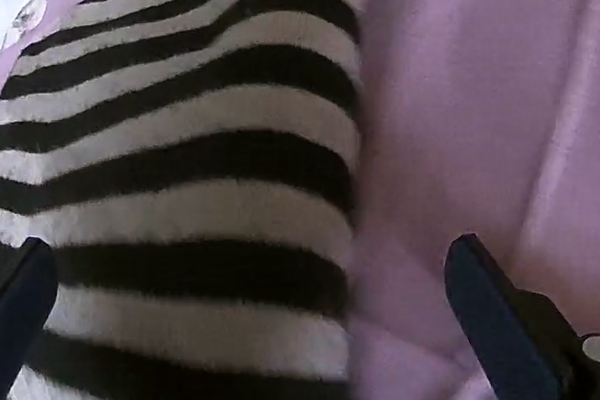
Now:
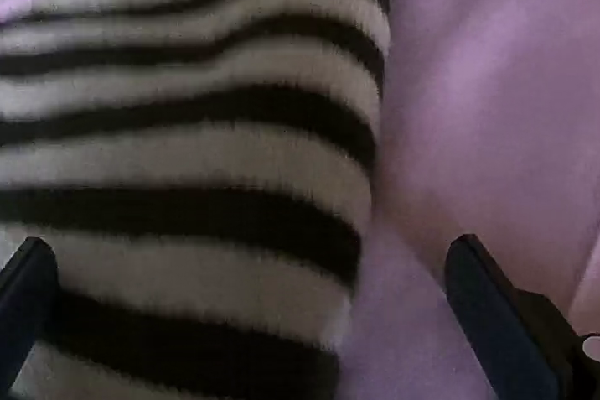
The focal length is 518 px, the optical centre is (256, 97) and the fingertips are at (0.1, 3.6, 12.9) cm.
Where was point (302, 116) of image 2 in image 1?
[288, 73]
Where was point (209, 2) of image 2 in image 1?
out of view
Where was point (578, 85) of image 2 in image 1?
[531, 9]
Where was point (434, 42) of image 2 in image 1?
out of view
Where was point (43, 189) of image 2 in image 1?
[83, 173]
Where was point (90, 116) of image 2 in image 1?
[117, 105]
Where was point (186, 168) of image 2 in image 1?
[195, 132]
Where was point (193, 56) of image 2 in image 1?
[195, 41]
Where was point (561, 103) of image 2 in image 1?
[514, 27]
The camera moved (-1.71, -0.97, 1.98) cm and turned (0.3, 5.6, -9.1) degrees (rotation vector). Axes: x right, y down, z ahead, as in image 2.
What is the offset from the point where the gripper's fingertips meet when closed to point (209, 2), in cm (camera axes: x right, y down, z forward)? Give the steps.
Match in image 1: out of view, so can't triangulate
Depth ~ 16.4 cm
Right of the camera = (x - centre x) * depth / focal length = (209 - 256) * 16.4 / 518 = -1.5 cm
Down from the camera = (y - centre y) * depth / focal length = (2 - 97) * 16.4 / 518 = -3.0 cm
From the fingertips = (right, down, depth) - fingertips = (-1.5, -3.0, 16.4) - (0.1, 3.6, 12.9) = (-1.6, -6.6, 3.5) cm
Between the fingers? no
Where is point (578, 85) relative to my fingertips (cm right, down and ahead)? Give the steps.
Match in image 1: (531, 9)
Lens distortion: too large to triangulate
Depth ~ 11.2 cm
Right of the camera ~ 8.1 cm
Down from the camera ~ -0.3 cm
From the fingertips = (right, down, depth) - fingertips = (8.1, -0.3, 11.2) - (0.1, 3.6, 12.9) = (8.0, -3.9, -1.7) cm
Between the fingers? no
